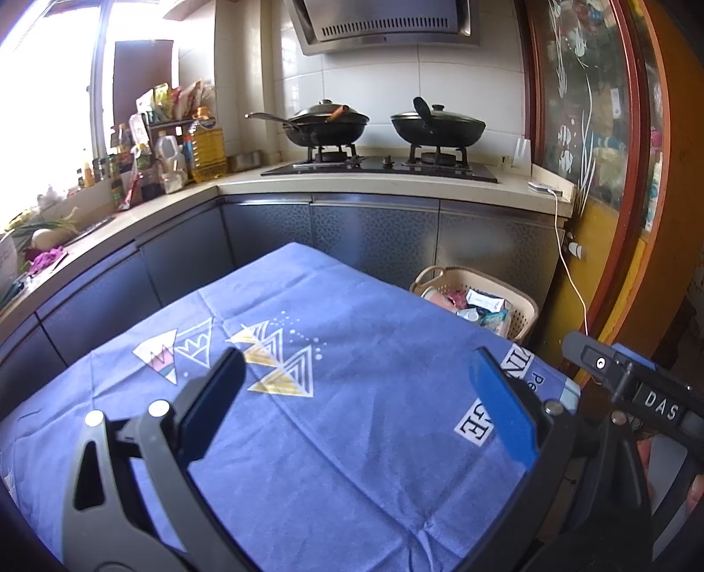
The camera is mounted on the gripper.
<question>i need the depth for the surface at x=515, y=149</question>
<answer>~37.2 inches</answer>
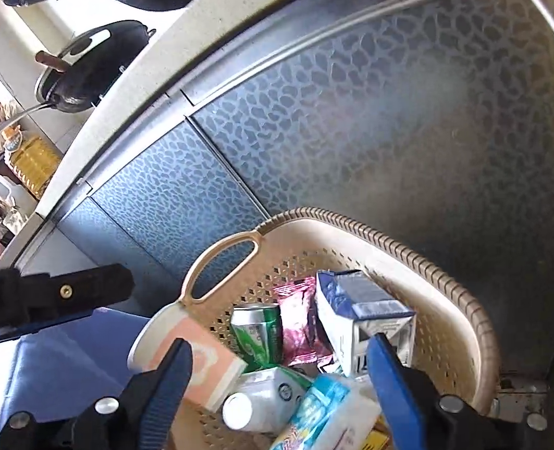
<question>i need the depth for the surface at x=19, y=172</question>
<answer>~34.8 inches</answer>
